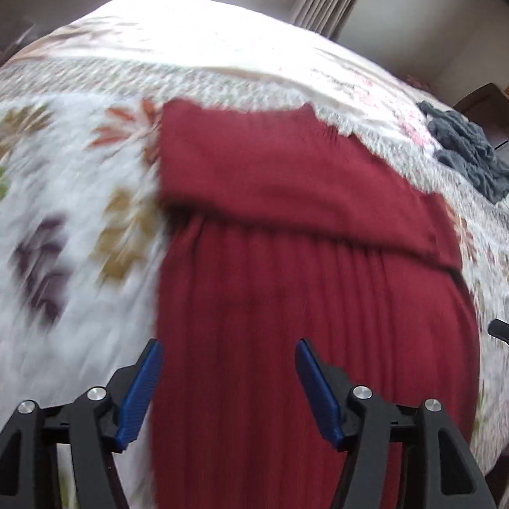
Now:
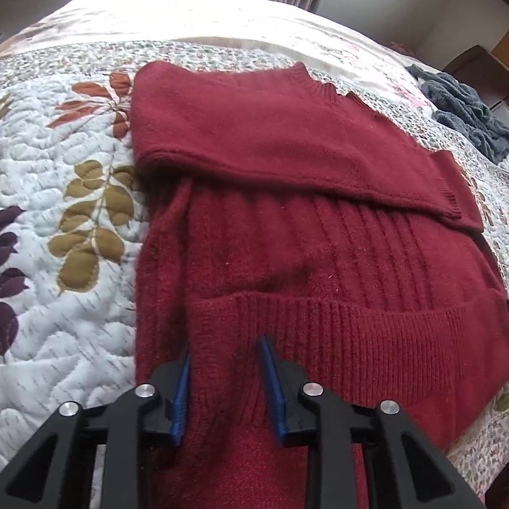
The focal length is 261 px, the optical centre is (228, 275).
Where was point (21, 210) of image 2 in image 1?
[64, 222]
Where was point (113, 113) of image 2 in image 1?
[143, 143]
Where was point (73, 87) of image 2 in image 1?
[108, 111]
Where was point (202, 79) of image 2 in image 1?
[219, 120]
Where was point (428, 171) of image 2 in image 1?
[414, 212]
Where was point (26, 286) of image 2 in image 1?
[68, 285]
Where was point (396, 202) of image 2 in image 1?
[375, 242]
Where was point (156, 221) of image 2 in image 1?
[172, 246]
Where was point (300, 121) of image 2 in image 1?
[299, 166]
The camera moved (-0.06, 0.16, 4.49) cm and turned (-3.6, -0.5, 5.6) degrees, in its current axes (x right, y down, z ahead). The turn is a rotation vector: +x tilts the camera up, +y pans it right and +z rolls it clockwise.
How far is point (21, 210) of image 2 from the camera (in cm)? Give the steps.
Same point in image 1: (64, 222)
Lens distortion: too large to triangulate
Estimated depth ≈ 11.4 cm
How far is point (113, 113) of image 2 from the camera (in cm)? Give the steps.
Same point in image 1: (143, 143)
Lens distortion: too large to triangulate
Estimated depth ≈ 17.9 cm
